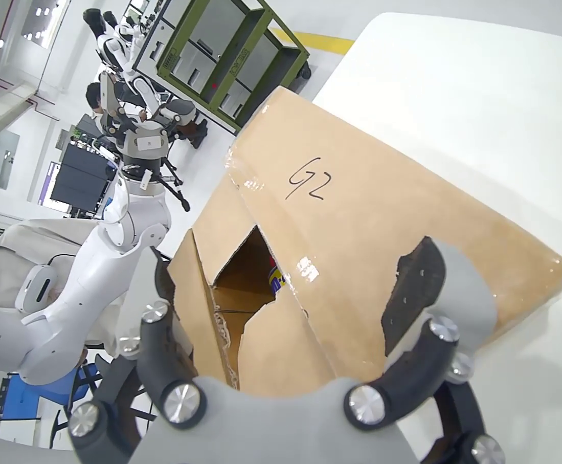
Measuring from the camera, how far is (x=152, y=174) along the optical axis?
16.27 inches

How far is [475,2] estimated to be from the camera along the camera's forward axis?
929 millimetres

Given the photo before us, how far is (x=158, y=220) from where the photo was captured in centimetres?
46.8

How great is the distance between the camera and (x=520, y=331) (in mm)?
199

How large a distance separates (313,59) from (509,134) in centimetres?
179.1

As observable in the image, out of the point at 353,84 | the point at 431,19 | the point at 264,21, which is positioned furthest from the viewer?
the point at 264,21

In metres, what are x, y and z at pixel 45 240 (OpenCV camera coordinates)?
(-0.786, 0.028, 0.782)

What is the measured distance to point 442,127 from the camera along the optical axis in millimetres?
296

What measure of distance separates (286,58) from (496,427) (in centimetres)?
196.6

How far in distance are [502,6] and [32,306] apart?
1.97 metres

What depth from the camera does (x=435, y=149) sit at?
0.30 m

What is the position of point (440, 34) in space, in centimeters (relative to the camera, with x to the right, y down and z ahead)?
(22.4, -28.0, 32.4)

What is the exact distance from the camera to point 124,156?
15.25 inches

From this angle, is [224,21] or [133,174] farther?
[224,21]

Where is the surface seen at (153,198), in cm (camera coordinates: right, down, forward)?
(-23.4, -6.0, 44.3)

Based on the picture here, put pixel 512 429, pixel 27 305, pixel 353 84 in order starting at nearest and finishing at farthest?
pixel 512 429
pixel 353 84
pixel 27 305

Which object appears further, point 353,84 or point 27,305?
point 27,305

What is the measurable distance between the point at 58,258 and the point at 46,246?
0.05 m

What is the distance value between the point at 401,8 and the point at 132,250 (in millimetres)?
1718

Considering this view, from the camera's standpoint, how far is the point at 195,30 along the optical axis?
1549 millimetres

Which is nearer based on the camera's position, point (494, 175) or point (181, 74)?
point (494, 175)

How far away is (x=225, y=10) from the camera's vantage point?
1.51m

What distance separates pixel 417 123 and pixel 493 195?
139 mm
